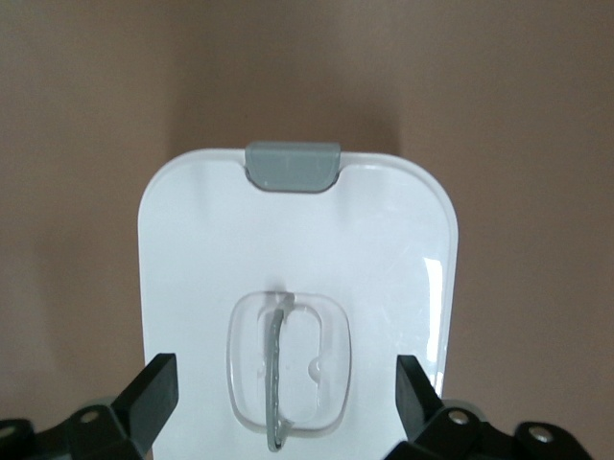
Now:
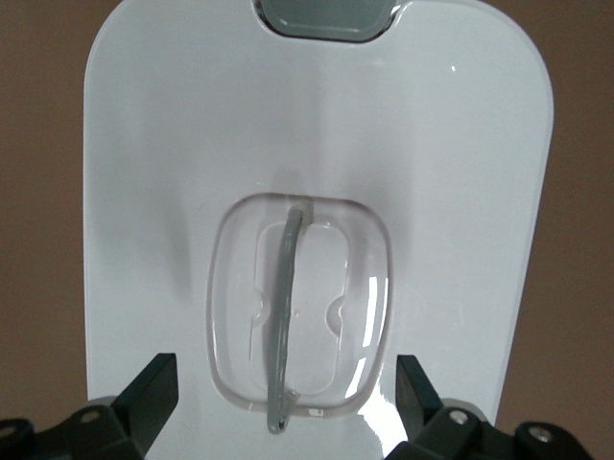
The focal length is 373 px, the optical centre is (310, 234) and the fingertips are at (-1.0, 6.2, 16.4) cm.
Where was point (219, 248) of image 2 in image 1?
[232, 326]
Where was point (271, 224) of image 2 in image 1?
[266, 311]
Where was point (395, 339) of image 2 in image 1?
[356, 384]
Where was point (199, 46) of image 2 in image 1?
[211, 200]
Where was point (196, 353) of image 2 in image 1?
[222, 396]
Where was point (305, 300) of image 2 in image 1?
[292, 360]
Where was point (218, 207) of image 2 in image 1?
[230, 300]
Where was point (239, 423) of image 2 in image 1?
[254, 443]
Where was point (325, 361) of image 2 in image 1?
[309, 400]
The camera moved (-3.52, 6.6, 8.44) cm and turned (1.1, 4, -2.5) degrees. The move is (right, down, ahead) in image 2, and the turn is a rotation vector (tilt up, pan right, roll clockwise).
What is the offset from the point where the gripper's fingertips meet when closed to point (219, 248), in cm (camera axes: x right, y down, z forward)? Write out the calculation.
Match in image 1: (232, 326)
Lens distortion: small
Without the rotation = (232, 326) rotated by (-1.1, -4, 2.5) degrees = (200, 331)
Shift in y = 331 − 248 = 83 px
Pixels from centre = 331 − 234 = 97 px
Depth = (focal length × move down − pixels from centre × move ahead) ÷ shift = (373 × 6.6 − 97 × 8.44) ÷ 83 = (2461.8 − 818.68) ÷ 83 = 1643.12 ÷ 83 = 19.8 cm
Right of the camera = (x − centre x) × depth ÷ focal length = (219 − 310) × 19.8 ÷ 373 = -4.8 cm
Down from the camera = (y − centre y) × depth ÷ focal length = (248 − 234) × 19.8 ÷ 373 = 0.7 cm
From the fingertips = (right, down, depth) − fingertips = (-4.8, 0.7, 19.8) − (-1.0, 6.2, 16.4) = (-3.8, -5.5, 3.4) cm
Between the fingers? no
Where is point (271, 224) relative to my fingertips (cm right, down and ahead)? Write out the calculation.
Match in image 1: (266, 311)
Lens distortion: small
Without the rotation = (266, 311) rotated by (-1.1, -4, 2.5) degrees = (236, 317)
Shift in y = 317 − 224 = 93 px
Pixels from centre = 317 − 234 = 83 px
Depth = (focal length × move down − pixels from centre × move ahead) ÷ shift = (373 × 6.6 − 83 × 8.44) ÷ 93 = (2461.8 − 700.52) ÷ 93 = 1761.28 ÷ 93 = 18.9 cm
Right of the camera = (x − centre x) × depth ÷ focal length = (271 − 310) × 18.9 ÷ 373 = -2.0 cm
Down from the camera = (y − centre y) × depth ÷ focal length = (224 − 234) × 18.9 ÷ 373 = -0.5 cm
From the fingertips = (right, down, depth) − fingertips = (-2.0, -0.5, 18.9) − (-1.0, 6.2, 16.4) = (-1.0, -6.7, 2.5) cm
Between the fingers? no
